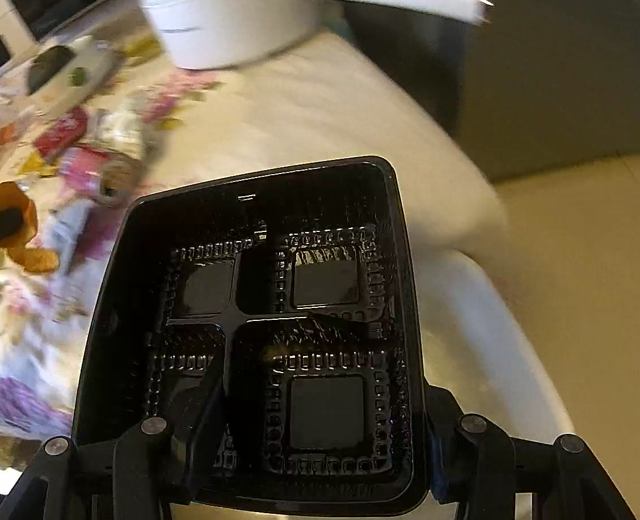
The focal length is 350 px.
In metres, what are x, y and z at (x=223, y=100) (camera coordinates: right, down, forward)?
(-0.105, -0.177, 0.346)

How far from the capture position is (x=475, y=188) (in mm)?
243

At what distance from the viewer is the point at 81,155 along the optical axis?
267 millimetres

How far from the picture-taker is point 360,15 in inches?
22.97

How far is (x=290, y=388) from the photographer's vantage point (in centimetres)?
10.6

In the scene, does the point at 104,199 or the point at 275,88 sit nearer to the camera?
the point at 104,199

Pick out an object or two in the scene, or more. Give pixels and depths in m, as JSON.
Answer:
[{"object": "black plastic food tray", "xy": [256, 324], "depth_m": 0.108}, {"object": "white bin", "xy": [509, 385], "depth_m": 0.258}]

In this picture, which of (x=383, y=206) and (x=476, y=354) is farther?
(x=476, y=354)

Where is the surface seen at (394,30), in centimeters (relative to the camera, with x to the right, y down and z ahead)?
(12.4, -38.0, 47.9)

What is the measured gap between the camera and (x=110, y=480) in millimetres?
59

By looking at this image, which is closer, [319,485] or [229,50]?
[319,485]

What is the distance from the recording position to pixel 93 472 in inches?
2.27

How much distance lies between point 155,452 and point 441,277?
0.260 meters

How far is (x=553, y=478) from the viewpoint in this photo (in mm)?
55

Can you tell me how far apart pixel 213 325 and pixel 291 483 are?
56 millimetres

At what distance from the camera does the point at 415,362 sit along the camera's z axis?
0.090 metres

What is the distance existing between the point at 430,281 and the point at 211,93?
1.021 feet

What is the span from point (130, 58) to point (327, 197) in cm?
58.1
